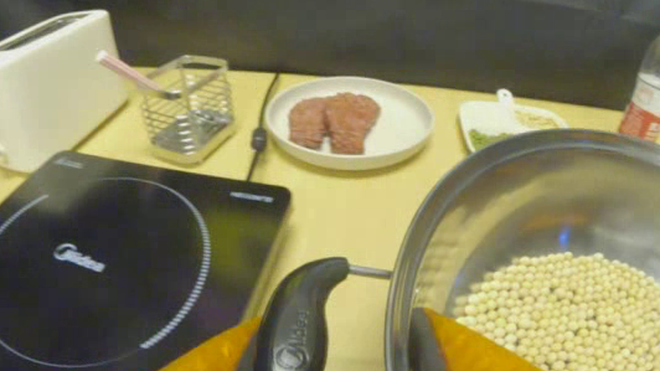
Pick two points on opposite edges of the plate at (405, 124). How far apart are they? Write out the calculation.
Real span ~ 23.3 cm
Opposite edges: (264, 124), (433, 124)
Span in pixels = 433 - 264 = 169 px
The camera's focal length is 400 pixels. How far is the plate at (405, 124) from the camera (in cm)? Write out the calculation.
Depth = focal length * real span / span in pixels = 400 * 23.3 / 169 = 55.1 cm
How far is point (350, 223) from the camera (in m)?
0.399
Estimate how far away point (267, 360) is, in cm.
10.5
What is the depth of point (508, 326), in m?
0.193
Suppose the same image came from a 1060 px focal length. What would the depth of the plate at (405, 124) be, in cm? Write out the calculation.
Depth = focal length * real span / span in pixels = 1060 * 23.3 / 169 = 146.1 cm
